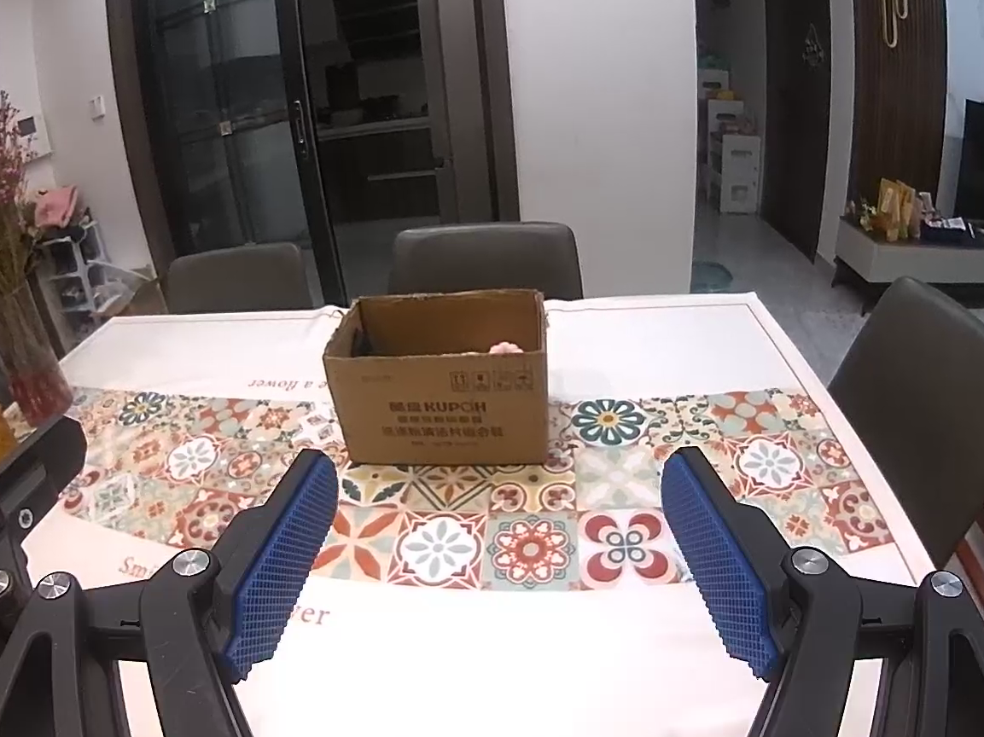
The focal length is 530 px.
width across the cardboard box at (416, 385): 9 in
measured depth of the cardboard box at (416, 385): 21 in
